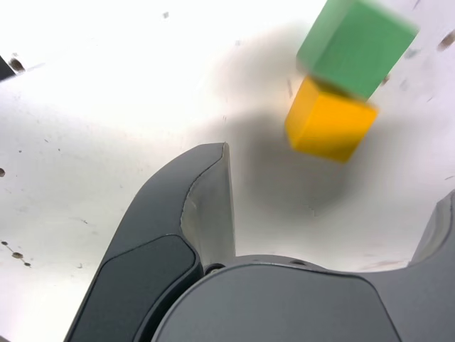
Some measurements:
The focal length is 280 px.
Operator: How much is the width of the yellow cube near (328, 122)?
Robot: ~5.1cm.
